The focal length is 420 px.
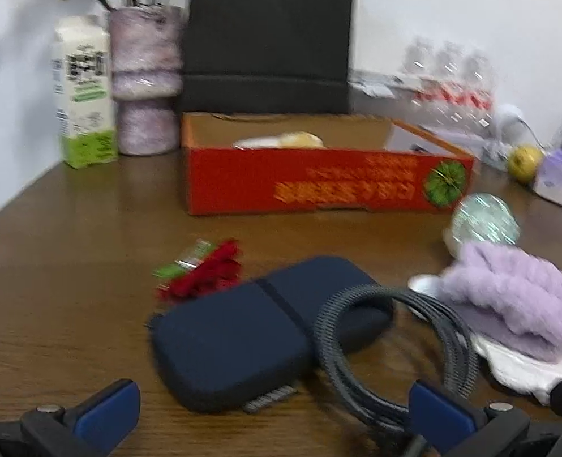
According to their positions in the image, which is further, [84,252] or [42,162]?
[42,162]

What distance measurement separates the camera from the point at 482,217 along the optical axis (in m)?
0.33

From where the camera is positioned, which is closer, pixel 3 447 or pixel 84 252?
pixel 3 447

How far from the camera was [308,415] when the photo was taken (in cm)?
19.9

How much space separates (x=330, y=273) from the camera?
26.5cm

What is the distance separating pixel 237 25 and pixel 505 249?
1.676 ft

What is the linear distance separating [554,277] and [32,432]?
0.915ft

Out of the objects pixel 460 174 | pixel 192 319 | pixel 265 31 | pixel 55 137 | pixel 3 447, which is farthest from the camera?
pixel 55 137

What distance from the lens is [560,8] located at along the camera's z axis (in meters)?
0.68

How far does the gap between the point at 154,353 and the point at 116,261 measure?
15.0 centimetres

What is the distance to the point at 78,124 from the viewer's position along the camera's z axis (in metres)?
0.57

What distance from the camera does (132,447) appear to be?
0.568 ft

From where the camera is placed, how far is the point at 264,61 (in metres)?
0.61

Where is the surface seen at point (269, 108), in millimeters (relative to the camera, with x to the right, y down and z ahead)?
(-18, -187, 639)

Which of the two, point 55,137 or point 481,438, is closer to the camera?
point 481,438

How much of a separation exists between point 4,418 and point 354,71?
655mm

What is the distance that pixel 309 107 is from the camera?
641mm

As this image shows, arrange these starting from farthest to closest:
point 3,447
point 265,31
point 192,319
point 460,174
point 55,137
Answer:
1. point 55,137
2. point 265,31
3. point 460,174
4. point 192,319
5. point 3,447

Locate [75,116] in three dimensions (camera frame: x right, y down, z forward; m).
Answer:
(-0.301, -0.173, 0.560)

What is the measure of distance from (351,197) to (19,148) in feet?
2.21

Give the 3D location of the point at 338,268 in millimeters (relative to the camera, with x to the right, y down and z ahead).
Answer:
(38, 25, 272)

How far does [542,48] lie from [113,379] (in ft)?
3.13

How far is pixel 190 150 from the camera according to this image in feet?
1.28
